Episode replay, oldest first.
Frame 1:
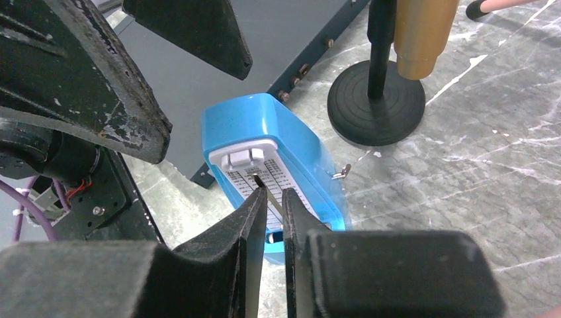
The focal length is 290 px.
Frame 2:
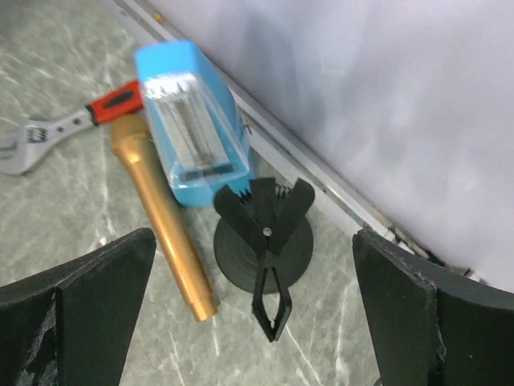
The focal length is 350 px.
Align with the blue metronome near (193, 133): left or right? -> Left.
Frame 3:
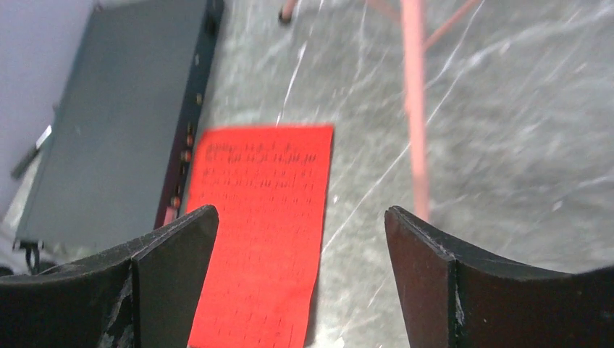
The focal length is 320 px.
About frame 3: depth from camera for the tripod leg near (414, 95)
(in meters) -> About 0.245m.
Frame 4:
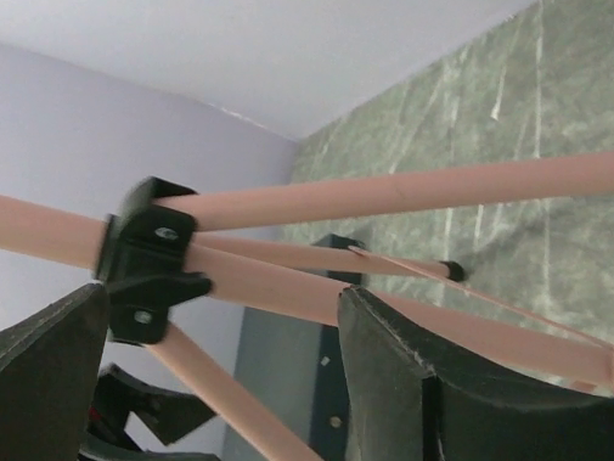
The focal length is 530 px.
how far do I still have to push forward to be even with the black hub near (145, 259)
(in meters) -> About 0.027m.
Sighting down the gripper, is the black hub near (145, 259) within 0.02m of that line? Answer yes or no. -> No.
